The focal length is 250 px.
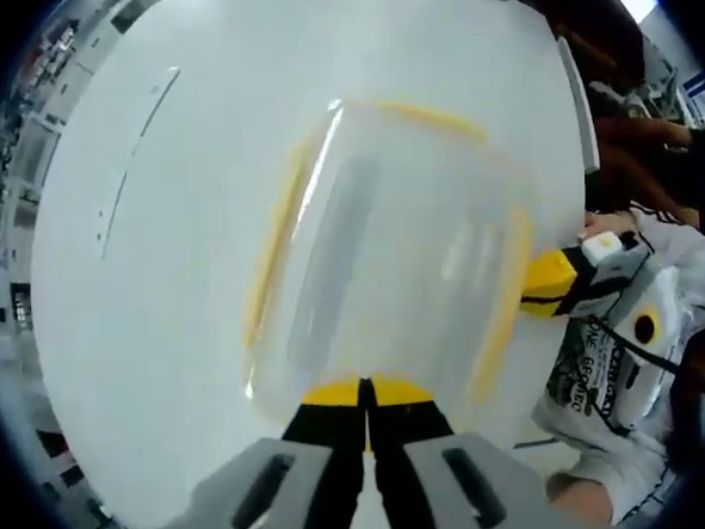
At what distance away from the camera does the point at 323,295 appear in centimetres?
19.1

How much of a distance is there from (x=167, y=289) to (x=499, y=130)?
359 millimetres

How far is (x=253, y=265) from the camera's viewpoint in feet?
0.639

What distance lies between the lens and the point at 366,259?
7.50 inches

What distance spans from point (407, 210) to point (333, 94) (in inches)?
5.15

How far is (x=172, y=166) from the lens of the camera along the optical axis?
7.97 inches

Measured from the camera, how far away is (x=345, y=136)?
0.636 feet

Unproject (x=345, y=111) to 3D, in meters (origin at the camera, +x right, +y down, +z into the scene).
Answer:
(-0.007, -0.135, 0.195)

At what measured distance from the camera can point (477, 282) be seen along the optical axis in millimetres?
186

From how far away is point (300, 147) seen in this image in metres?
0.196

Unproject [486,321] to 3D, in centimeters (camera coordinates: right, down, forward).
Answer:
(11.1, 4.8, 18.5)

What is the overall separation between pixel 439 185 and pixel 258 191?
151 millimetres

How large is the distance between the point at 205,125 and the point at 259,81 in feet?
0.239

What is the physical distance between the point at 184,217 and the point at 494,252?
28.2 centimetres

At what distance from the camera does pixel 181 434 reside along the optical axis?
196mm

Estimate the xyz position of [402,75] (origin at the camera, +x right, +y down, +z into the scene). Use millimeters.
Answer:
(47, -185, 193)

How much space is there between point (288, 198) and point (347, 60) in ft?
0.534

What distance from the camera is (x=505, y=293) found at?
184 mm
